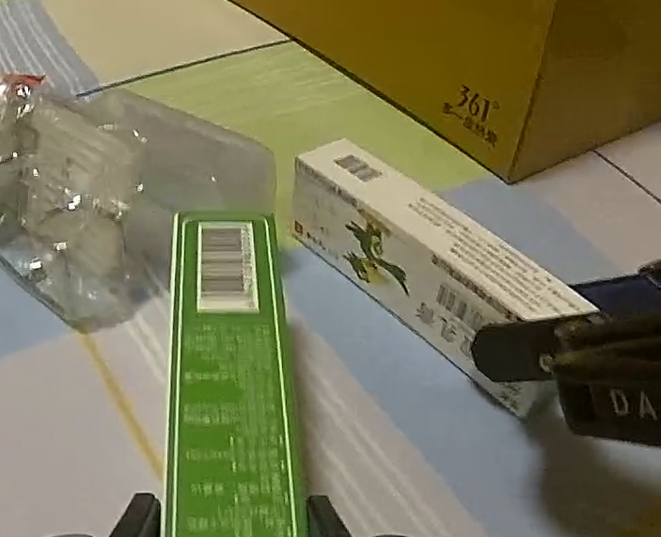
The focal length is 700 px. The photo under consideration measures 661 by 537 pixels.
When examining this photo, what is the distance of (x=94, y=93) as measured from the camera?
1.244 feet

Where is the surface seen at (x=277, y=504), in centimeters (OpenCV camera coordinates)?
(-1.0, 4.7, 13.6)

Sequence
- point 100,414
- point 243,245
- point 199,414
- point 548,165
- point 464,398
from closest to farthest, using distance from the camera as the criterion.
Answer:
point 199,414
point 243,245
point 100,414
point 464,398
point 548,165

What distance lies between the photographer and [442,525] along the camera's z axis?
0.672 ft

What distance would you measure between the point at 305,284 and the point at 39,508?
13.4 cm

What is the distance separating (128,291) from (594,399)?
176 mm

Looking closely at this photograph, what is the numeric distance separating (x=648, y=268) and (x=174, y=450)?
0.517ft

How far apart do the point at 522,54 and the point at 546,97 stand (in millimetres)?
25

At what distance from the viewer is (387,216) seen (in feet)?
0.830

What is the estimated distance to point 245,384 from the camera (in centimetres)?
15.8

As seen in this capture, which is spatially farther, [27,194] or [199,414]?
[27,194]

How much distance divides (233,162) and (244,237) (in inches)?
1.93

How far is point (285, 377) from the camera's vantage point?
161 millimetres

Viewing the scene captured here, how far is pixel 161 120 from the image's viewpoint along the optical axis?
248 millimetres

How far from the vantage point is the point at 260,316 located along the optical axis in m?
0.174

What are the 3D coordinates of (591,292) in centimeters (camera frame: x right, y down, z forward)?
(8.5, 0.6, 21.8)

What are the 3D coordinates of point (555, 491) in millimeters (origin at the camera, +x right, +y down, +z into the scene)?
(77, 72, 218)

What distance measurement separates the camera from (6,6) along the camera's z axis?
0.461 meters

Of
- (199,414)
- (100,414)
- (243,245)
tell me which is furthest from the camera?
(100,414)

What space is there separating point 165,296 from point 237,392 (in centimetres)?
11.7

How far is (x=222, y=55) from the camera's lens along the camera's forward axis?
1.385 ft

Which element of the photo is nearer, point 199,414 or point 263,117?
point 199,414

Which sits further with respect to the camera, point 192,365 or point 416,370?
point 416,370
